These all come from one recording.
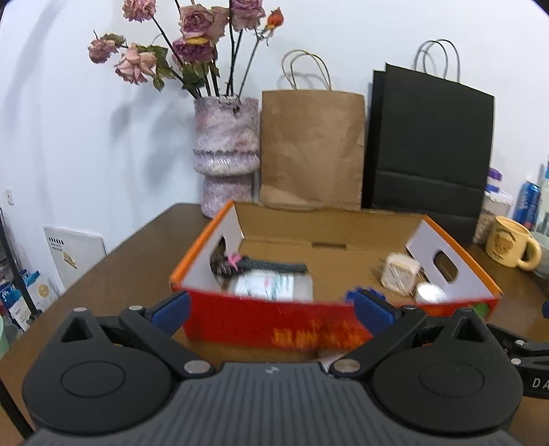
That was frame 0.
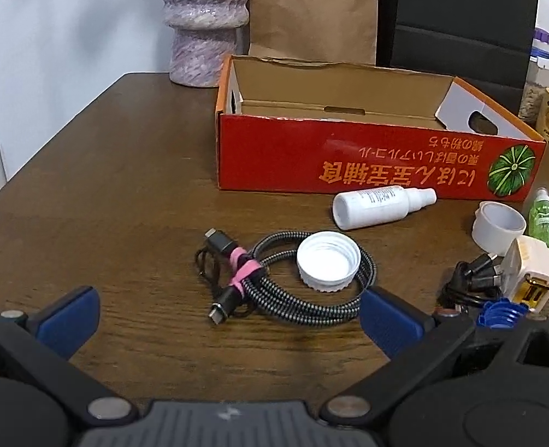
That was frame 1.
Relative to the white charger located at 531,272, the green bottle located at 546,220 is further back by seven centimetres.
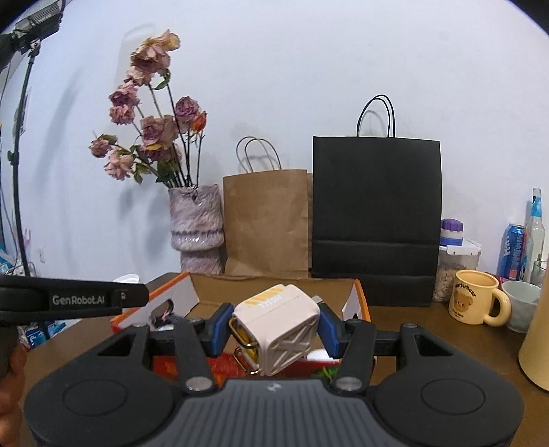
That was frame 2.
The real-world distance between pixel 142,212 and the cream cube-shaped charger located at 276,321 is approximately seventy-six centimetres.
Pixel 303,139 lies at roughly fifty-five centimetres from the camera.
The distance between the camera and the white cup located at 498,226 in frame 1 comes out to twenty-nine centimetres.
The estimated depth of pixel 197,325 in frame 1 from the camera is twenty-three centimetres.
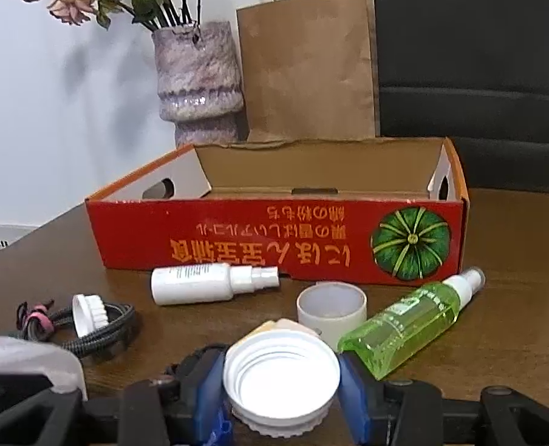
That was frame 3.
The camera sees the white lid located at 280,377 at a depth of thirteen centimetres.
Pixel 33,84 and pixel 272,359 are one hundred two centimetres apart.
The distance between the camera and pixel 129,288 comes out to thirty-eight centimetres.
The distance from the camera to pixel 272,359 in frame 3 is fourteen centimetres.
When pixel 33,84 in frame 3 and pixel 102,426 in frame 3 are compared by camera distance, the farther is pixel 33,84 in frame 3.
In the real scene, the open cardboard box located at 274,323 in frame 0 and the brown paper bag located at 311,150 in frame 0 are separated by thirty-six centimetres, point to point.
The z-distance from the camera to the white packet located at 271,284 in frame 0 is twenty-five centimetres.
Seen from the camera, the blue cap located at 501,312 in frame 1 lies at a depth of twenty-one centimetres.
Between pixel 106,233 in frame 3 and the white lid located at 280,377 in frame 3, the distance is thirty-one centimetres.
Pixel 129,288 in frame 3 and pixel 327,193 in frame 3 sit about twenty-eight centimetres from each other.
